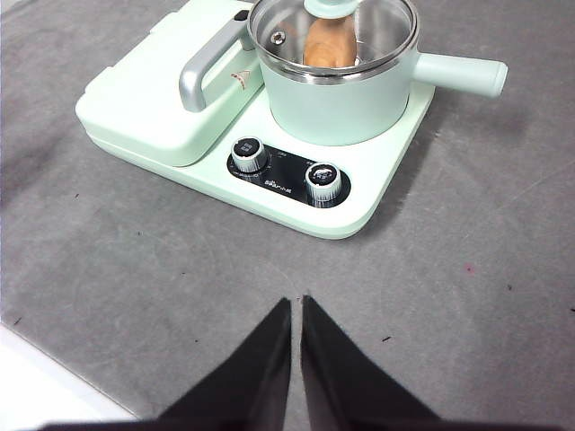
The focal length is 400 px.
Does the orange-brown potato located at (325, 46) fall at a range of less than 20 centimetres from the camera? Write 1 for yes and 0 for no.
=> 0
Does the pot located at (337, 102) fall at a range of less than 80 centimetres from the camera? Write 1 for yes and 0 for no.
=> 1
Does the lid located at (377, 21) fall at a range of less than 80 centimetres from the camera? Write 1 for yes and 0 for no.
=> 1
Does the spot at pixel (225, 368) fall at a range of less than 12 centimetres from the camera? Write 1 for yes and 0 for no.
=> 1
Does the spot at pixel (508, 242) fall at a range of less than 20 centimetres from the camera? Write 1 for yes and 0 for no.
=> 0
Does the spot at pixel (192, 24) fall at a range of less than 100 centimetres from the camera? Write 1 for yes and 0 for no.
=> 1
